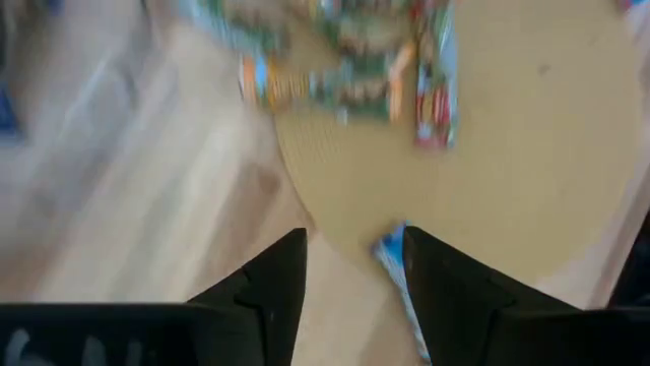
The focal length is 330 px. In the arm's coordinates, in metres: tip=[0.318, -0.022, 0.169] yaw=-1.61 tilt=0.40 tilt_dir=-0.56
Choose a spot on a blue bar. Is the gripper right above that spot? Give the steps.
Blue bar: at (390, 251)
Going straight down, the gripper lands at: (297, 207)
Error right in the image ~ 0.077 m
Error up in the image ~ -0.037 m
Image right, in the arm's axes = (cos(yaw), sin(yaw)) = (cos(-1.61), sin(-1.61)) = (-0.039, -0.999)
Image up, in the arm's axes = (-sin(yaw), cos(yaw)) = (0.999, -0.039)
Move = error right * image right + error up * image up = 0.077 * (-0.039, -0.999) + (-0.037) * (0.999, -0.039) = (-0.040, -0.075) m
New position = tip + move = (0.318, -0.022) + (-0.040, -0.075) = (0.278, -0.097) m
Length of the move = sqrt((-0.040)**2 + (-0.075)**2) = 0.085 m
Lined up (within 0.02 m)? 0.085 >= 0.02, so no
